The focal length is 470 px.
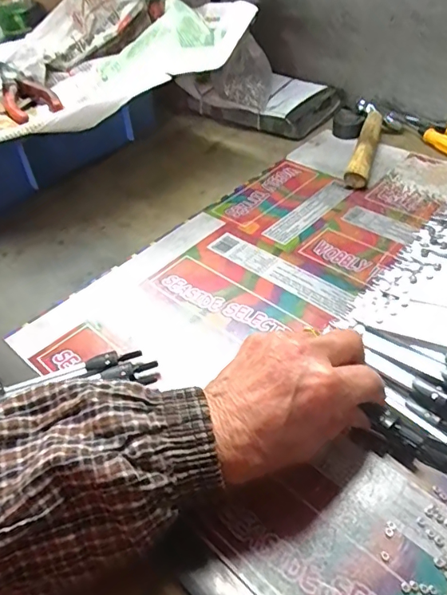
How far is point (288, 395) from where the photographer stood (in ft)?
0.780

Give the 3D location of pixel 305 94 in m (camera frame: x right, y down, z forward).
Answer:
(0.104, -0.259, 0.600)

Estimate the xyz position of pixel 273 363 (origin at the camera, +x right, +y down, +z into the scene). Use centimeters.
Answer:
(2.6, 3.5, 24.9)

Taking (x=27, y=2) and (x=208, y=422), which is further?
(x=27, y=2)

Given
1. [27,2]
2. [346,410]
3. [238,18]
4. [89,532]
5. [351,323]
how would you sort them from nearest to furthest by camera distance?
[89,532]
[346,410]
[351,323]
[238,18]
[27,2]

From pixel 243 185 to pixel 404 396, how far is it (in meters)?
0.302

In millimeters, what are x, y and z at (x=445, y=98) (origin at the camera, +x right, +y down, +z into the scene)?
(265, -238, 561)

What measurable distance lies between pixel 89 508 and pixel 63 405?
2.09 inches

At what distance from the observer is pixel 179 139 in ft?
2.024

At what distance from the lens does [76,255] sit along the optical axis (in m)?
0.459

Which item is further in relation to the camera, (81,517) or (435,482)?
(435,482)

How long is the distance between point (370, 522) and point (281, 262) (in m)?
0.228

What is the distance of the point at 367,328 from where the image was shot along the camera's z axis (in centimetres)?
33.5

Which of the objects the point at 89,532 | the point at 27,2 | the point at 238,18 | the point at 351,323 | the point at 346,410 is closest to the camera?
the point at 89,532

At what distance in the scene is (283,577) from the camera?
0.799 feet

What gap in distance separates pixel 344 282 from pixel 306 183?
16.4 cm

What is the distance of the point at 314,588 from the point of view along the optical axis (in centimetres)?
23.9

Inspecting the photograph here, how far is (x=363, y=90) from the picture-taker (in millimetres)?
624

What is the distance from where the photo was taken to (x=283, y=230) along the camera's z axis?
1.507ft

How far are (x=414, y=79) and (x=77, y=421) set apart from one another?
563 millimetres

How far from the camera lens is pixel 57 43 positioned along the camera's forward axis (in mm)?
550

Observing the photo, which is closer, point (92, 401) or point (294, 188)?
point (92, 401)

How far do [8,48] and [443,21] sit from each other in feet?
1.699
